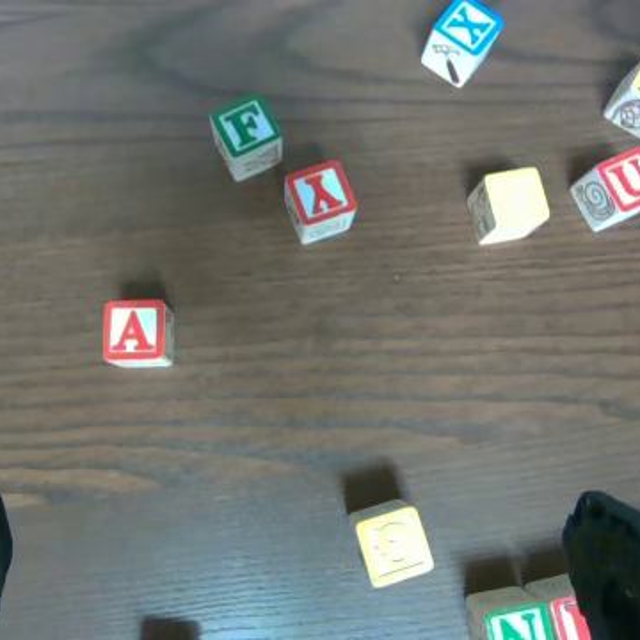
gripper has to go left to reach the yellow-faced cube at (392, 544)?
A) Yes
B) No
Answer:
B)
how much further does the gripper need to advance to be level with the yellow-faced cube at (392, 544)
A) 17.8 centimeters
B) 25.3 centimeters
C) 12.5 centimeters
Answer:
C)
